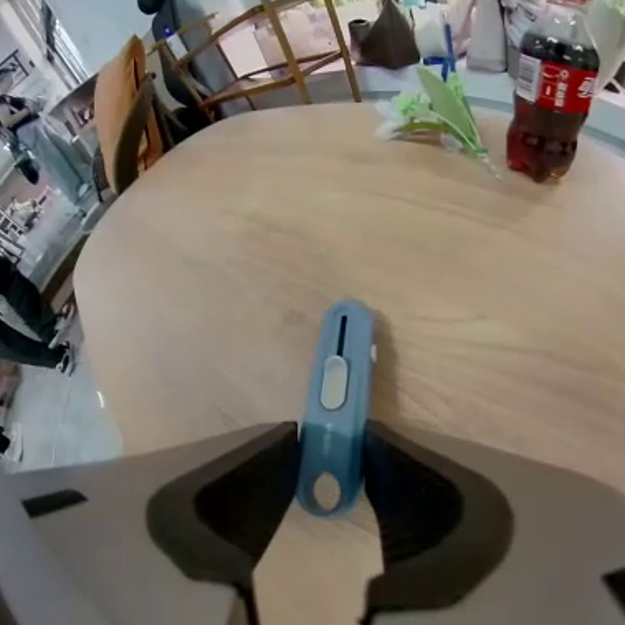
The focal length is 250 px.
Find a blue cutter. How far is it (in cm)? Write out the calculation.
Position in the image: (339, 384)
Opposite edges: (306, 404), (368, 410)
Size in pixels = √((368 - 306)² + (410 - 404)²) = 62 px
True size ≈ 2.9 cm
Depth = focal length · true size / size in pixels = 250 · 2.9 / 62 = 11.7 cm
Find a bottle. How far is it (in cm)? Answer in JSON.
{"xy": [541, 134], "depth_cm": 13.2}
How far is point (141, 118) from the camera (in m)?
0.496
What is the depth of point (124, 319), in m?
0.214
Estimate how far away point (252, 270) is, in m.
0.195
